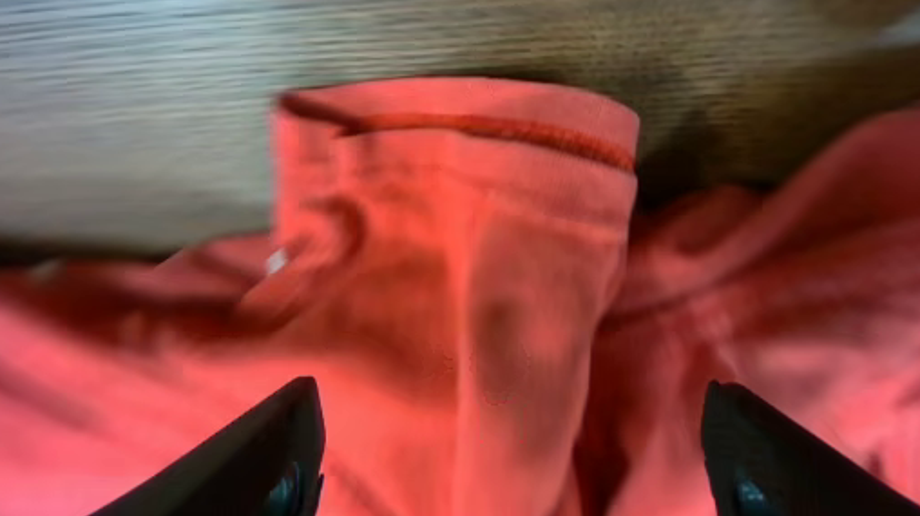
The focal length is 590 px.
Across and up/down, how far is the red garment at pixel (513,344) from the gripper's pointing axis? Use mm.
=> 3 millimetres left, 21 millimetres down.
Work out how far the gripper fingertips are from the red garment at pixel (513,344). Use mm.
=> 46 millimetres.
